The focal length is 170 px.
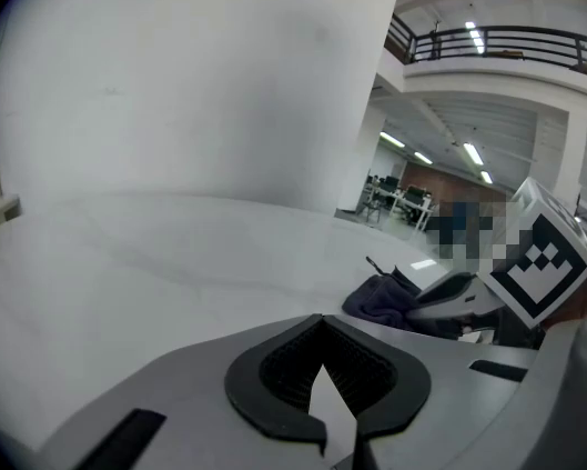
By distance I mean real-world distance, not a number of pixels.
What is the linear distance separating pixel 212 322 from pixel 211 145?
0.438 metres

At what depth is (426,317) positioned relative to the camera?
0.128 m

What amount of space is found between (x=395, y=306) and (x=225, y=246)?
252 millimetres

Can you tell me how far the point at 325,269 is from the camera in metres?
0.257

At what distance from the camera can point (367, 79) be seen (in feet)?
1.390

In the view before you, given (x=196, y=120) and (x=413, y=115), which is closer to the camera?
(x=196, y=120)

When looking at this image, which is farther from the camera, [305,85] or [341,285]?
[305,85]

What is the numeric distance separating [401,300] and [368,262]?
136 millimetres

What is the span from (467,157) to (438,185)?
3.591ft

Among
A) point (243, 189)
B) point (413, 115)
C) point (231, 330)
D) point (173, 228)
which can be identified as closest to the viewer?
point (231, 330)

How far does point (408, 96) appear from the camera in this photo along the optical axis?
1770 mm

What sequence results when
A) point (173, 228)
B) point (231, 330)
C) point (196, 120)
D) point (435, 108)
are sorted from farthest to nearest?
1. point (435, 108)
2. point (196, 120)
3. point (173, 228)
4. point (231, 330)

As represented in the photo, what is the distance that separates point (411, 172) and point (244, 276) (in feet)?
17.503

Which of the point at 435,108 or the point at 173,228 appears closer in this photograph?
the point at 173,228

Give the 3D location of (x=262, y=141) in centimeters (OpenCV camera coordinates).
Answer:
(-9.4, -26.6, 44.7)

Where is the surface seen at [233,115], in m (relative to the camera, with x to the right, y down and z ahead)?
(-0.168, -0.316, 0.388)

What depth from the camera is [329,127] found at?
1.584ft

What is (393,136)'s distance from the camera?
3386mm

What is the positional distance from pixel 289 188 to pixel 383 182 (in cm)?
408.9

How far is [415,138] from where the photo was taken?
3364 mm

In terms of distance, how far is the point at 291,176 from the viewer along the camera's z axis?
52.7cm

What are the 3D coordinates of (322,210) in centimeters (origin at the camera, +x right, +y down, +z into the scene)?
(11.0, -9.5, 63.6)

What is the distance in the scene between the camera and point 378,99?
2339mm
